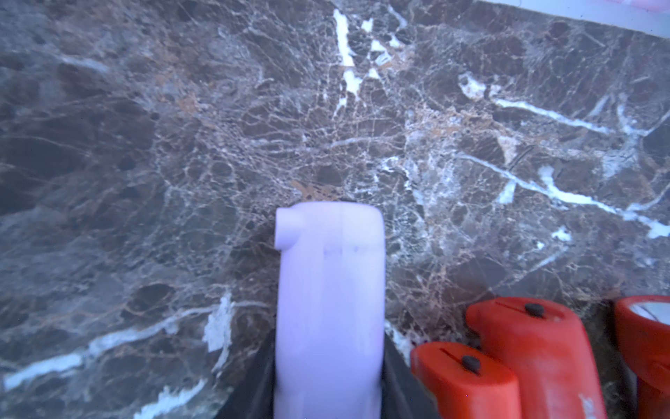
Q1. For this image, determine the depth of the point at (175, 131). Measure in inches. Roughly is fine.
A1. 4in

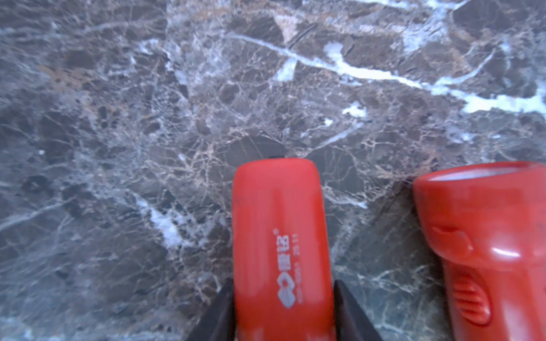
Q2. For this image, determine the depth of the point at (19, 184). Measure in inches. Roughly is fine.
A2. 4in

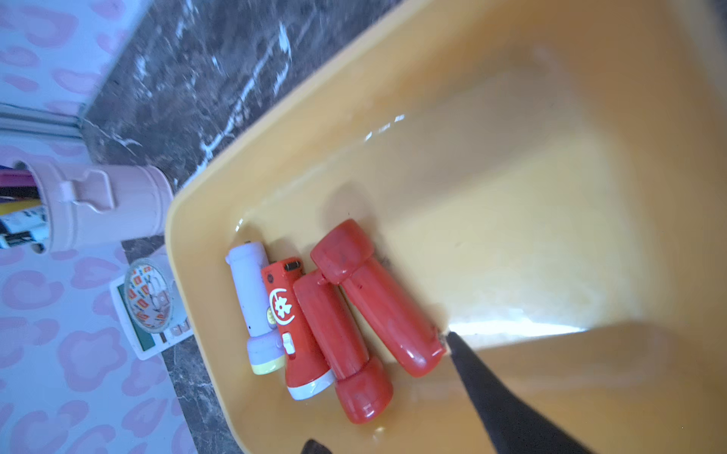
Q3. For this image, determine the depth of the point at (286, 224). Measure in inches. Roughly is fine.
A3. 10in

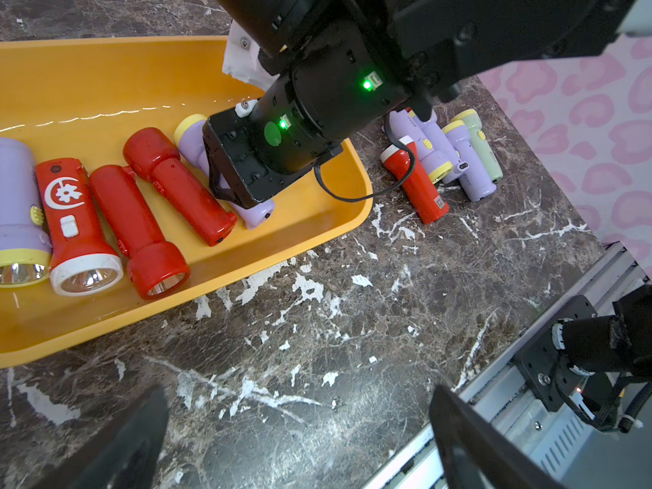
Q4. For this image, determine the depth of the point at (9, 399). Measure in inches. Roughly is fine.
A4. 7in

